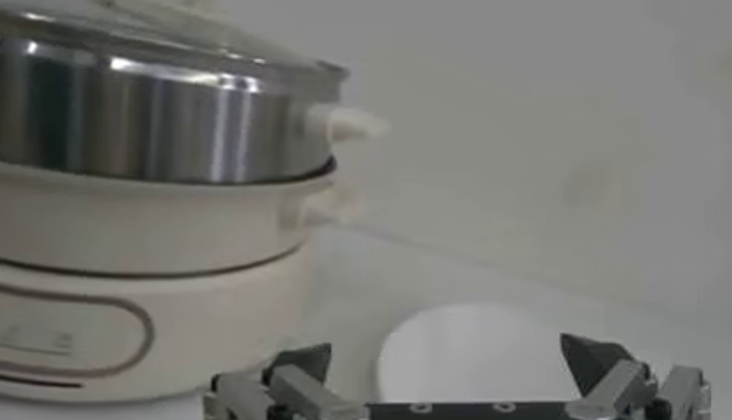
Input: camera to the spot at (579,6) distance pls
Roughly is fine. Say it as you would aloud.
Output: Sixty-five centimetres.
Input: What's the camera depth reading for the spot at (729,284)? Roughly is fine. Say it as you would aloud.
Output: Sixty-six centimetres.
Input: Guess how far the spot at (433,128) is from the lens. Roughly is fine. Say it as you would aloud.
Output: Seventy-three centimetres.
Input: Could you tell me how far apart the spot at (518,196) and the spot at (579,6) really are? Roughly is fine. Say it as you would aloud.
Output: Twenty-four centimetres.
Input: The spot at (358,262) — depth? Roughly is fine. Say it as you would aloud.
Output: Sixty-eight centimetres.
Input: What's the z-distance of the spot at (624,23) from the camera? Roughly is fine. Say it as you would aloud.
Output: Sixty-four centimetres.
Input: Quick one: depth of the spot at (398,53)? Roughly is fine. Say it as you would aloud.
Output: Seventy-four centimetres.
